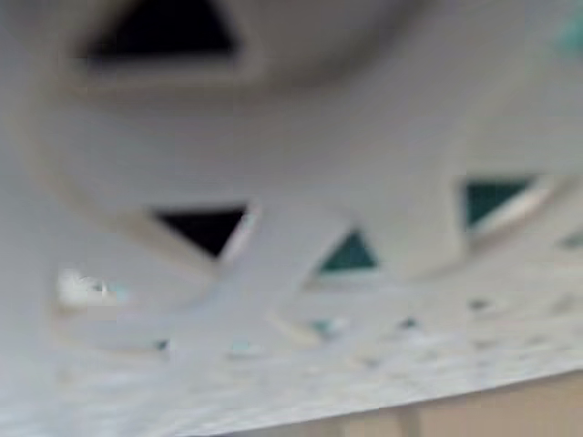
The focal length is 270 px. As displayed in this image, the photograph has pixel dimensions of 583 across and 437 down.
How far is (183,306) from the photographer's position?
0.08 m

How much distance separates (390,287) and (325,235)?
0.06 m

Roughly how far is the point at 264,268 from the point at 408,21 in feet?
0.19

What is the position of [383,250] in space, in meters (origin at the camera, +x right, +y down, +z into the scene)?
(0.033, 0.008, 0.092)

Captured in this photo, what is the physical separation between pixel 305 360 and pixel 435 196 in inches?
4.86

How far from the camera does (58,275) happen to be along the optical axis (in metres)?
0.07

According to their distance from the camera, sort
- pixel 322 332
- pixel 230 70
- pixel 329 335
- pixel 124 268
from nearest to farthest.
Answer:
pixel 230 70, pixel 124 268, pixel 322 332, pixel 329 335

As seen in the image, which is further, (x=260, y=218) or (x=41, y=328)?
(x=41, y=328)

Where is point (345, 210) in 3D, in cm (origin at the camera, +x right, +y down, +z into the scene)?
(1.5, -0.4, 6.5)

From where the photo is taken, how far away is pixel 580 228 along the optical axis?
79mm

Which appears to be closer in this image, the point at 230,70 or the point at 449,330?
the point at 230,70

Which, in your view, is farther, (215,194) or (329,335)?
(329,335)

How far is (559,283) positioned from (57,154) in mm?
135

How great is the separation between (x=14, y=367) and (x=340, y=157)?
0.471 feet

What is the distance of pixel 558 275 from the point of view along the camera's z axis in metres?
0.09

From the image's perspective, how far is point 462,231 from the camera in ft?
0.25

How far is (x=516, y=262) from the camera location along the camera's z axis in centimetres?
8.0

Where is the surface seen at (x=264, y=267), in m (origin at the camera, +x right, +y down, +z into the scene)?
(-0.005, 0.010, 0.072)

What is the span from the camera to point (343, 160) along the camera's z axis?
0.168 ft

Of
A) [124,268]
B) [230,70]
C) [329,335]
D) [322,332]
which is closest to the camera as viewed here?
[230,70]

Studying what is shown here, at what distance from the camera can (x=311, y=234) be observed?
0.06 metres

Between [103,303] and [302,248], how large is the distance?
6.0 cm

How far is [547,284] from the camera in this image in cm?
8.8
